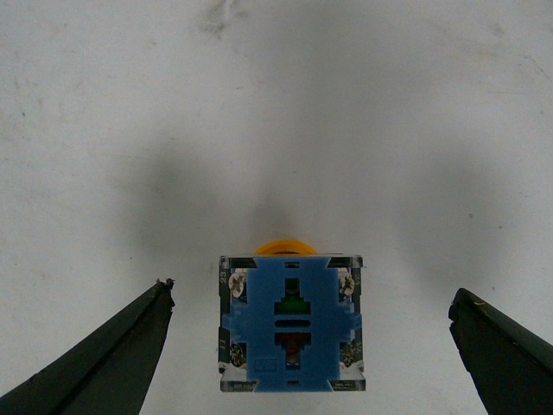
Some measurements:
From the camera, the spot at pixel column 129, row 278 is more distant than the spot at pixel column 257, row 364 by 7.6 cm.
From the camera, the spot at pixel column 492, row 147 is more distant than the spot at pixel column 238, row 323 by 8.2 cm.
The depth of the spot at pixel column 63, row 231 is 15.5 cm.
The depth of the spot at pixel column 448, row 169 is 15.9 cm.
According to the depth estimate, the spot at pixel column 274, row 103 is 16.2 cm from the camera.
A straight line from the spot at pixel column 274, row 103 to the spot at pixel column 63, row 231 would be 11.3 cm long.
